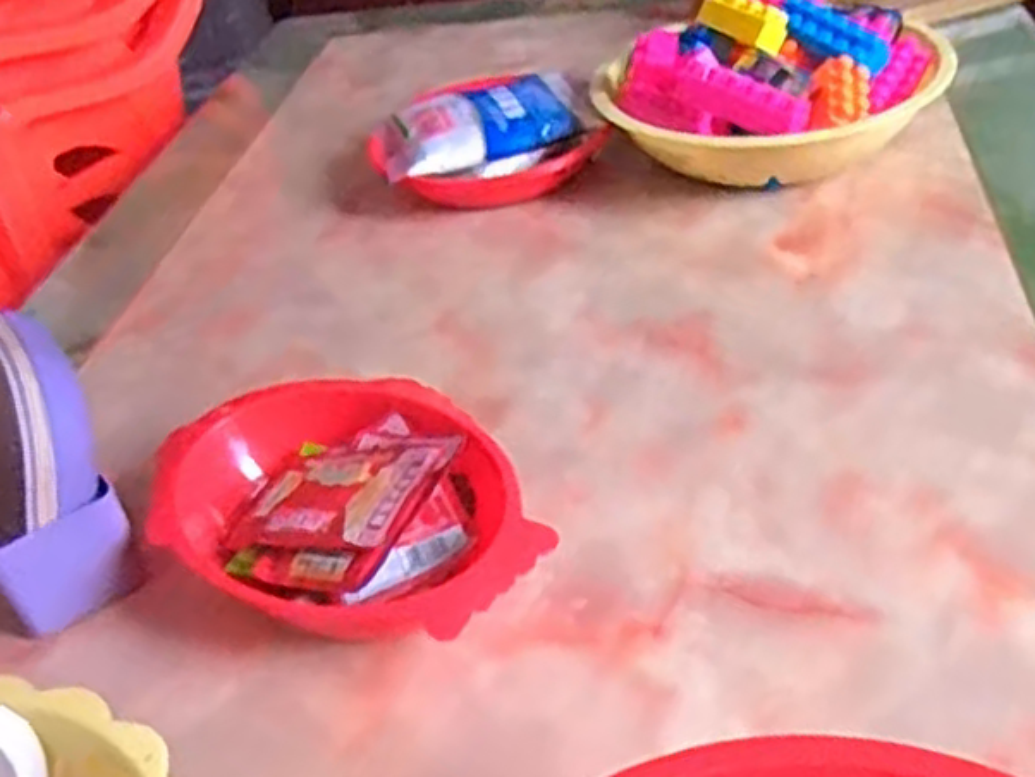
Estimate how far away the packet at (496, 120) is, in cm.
82.9
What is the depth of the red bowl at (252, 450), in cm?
52.5
